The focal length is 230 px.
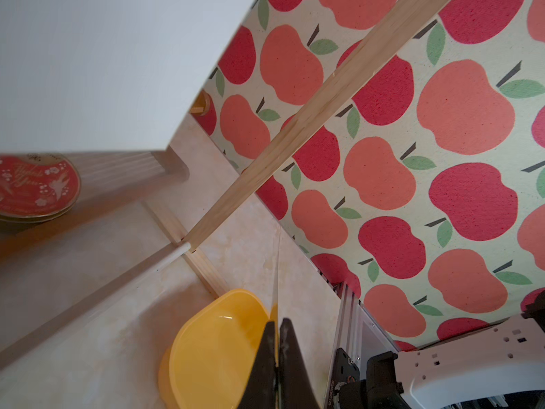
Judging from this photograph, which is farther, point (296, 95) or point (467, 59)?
point (296, 95)

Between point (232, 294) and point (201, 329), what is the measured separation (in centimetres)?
6.7

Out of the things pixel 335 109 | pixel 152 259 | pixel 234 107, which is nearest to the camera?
pixel 335 109

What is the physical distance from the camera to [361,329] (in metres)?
0.630

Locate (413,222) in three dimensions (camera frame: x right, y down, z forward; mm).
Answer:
(358, 42, 578)

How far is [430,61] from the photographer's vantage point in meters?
0.466

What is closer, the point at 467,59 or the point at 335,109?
the point at 335,109

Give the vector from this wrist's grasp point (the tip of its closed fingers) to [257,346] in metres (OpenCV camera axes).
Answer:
(-0.026, 0.168, 0.282)

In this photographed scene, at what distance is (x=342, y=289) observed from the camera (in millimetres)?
686

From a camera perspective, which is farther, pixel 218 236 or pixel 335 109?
pixel 218 236

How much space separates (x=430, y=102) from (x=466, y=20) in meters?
0.138

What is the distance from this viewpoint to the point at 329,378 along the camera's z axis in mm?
464

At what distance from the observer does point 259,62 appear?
0.607 m

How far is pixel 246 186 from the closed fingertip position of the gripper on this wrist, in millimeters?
216

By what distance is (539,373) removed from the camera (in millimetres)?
254

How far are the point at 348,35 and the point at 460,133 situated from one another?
31.6 cm

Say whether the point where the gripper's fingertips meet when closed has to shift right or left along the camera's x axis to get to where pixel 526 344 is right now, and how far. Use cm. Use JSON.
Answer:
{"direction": "right", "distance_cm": 30.1}

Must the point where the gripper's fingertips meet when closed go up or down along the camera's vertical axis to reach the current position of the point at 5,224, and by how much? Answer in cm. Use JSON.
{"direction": "up", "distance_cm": 2.9}

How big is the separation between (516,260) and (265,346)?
0.721 m

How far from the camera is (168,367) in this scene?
0.244 meters

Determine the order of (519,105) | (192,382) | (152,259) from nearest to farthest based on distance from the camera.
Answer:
(192,382) < (152,259) < (519,105)

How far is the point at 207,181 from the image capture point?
0.543 meters

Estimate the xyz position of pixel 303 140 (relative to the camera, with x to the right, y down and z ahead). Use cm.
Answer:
(3.4, -6.5, 24.7)

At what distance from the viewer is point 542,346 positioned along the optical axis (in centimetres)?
26.0

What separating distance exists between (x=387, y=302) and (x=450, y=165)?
396mm

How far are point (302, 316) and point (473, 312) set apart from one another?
469 millimetres

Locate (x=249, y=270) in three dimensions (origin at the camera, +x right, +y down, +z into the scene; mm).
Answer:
(-47, 128, 479)
